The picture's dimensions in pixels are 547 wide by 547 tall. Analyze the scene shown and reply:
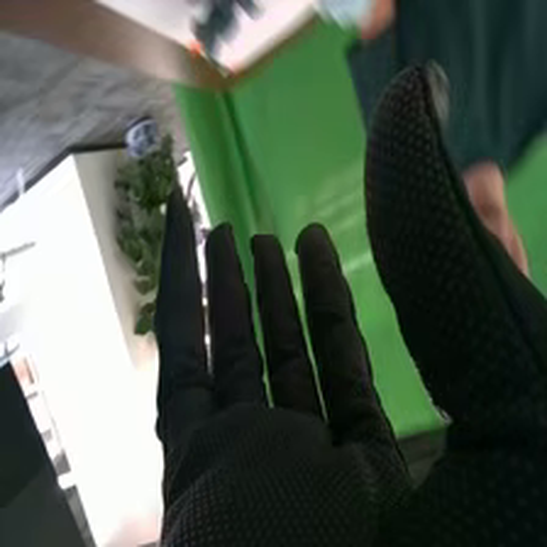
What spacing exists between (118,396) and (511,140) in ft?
9.981

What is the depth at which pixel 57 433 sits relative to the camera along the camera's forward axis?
9.152 ft

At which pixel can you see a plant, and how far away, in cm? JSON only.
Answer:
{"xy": [145, 213], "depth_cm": 264.4}

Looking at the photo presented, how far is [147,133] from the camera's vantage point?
2718 millimetres

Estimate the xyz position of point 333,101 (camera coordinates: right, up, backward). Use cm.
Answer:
(25.1, 42.1, -120.8)

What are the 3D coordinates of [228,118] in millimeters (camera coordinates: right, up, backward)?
(-228, 412, -1314)

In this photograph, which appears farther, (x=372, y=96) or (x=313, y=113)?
(x=313, y=113)

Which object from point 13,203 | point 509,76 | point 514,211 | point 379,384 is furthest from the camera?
point 13,203

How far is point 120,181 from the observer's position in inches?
107.93

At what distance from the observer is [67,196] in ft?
8.141

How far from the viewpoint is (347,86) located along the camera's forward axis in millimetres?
1187

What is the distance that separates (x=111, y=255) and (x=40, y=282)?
2.266ft

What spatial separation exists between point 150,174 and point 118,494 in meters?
1.870

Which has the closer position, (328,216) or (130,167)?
(328,216)

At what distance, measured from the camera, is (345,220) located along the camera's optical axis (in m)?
1.280

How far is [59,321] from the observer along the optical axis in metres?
2.636

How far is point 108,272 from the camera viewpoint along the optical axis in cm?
257.0

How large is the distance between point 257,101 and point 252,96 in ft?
0.088
